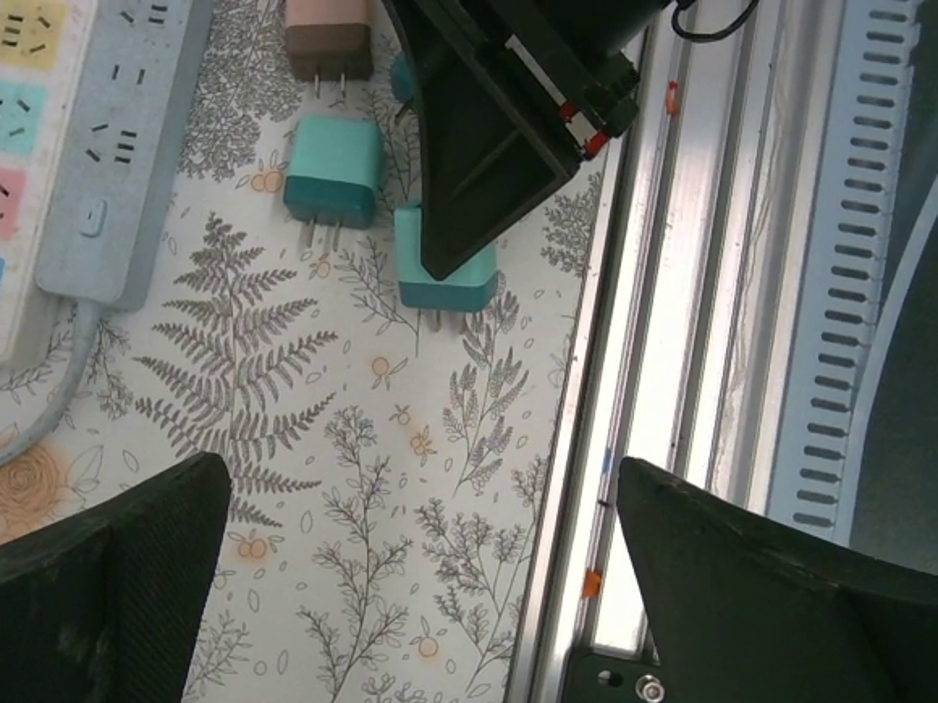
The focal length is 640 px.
If you cut the picture in two and binned the half with the grey-blue power strip, which half, right or left, did you bin? Left.
If the image is cropped to the columns between its right edge and the teal plug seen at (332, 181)'s center, is the grey-blue power strip's center inside the crop? No.
